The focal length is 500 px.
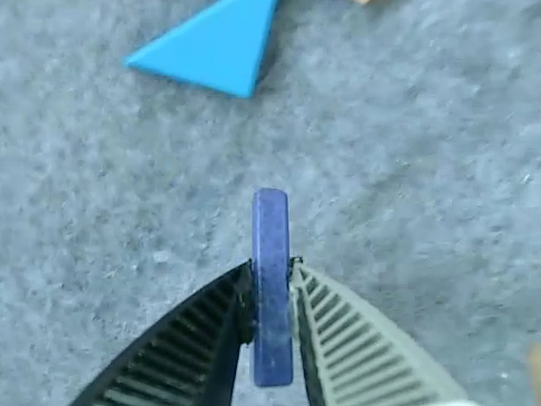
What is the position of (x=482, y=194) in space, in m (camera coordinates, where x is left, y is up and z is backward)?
(-0.065, 0.003, -0.152)

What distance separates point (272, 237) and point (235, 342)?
0.028 metres

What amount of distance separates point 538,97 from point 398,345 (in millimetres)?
88

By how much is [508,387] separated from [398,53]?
0.128 m

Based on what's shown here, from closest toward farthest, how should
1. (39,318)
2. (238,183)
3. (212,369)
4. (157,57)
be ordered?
(212,369)
(157,57)
(238,183)
(39,318)

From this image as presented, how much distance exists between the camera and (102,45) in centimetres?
14.1

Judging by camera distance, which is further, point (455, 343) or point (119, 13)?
point (455, 343)

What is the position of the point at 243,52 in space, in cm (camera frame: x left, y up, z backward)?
(0.7, 4.0, -13.3)

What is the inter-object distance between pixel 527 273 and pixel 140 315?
0.132 m

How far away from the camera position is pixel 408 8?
0.132 metres

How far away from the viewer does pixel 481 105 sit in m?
0.141

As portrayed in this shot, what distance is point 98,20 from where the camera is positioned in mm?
139

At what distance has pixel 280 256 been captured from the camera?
0.415 feet

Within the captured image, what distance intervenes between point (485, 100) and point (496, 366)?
3.84 inches

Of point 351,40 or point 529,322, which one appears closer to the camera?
point 351,40

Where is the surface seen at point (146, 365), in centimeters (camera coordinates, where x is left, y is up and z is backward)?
(2.2, -2.9, -9.2)

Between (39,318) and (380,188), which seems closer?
(380,188)

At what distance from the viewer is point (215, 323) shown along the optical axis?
0.347 feet

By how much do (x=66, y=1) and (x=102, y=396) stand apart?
104mm

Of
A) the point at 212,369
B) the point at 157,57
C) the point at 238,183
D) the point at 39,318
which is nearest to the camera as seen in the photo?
the point at 212,369

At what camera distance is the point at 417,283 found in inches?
6.58

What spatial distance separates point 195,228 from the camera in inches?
6.46

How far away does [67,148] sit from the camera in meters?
0.155
